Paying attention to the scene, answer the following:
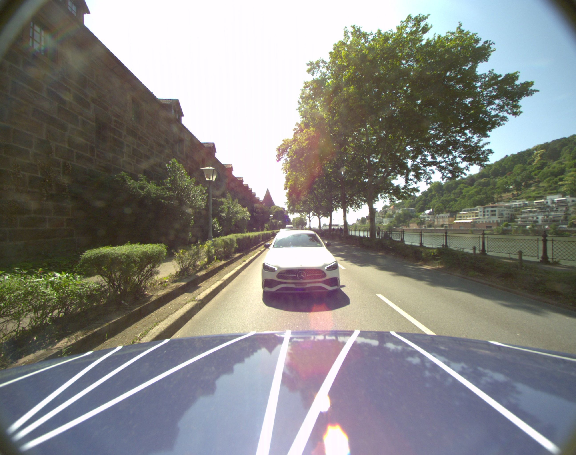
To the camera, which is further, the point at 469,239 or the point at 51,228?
the point at 469,239

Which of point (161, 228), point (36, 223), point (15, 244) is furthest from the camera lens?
point (161, 228)

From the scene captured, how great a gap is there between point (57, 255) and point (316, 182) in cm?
3727

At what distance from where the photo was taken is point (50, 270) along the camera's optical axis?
553cm

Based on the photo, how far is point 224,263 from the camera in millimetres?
7689

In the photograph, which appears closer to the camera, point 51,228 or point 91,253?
point 51,228

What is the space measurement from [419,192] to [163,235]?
93.5 feet

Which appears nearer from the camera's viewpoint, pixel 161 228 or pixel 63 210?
pixel 63 210

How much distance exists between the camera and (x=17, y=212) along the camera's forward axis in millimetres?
5764

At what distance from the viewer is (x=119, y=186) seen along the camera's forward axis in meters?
7.81

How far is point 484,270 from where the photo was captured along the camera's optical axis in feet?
20.1

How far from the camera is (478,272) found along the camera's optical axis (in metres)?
6.36

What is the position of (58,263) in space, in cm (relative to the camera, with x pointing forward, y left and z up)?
(590, 673, -98)

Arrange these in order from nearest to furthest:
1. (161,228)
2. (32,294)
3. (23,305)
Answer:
(23,305) → (32,294) → (161,228)

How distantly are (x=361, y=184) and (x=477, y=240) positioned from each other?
20.7 meters

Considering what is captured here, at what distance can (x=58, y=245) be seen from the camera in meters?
6.84

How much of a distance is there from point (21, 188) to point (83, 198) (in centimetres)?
140

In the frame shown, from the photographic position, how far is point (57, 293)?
7.86 ft

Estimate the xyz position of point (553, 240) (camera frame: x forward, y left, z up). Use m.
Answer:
(7.72, -10.07, -0.39)

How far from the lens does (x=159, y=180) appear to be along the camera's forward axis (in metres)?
11.0

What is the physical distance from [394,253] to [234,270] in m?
9.12

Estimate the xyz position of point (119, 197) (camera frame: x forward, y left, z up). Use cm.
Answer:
(774, 650, 123)

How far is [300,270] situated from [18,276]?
270 inches
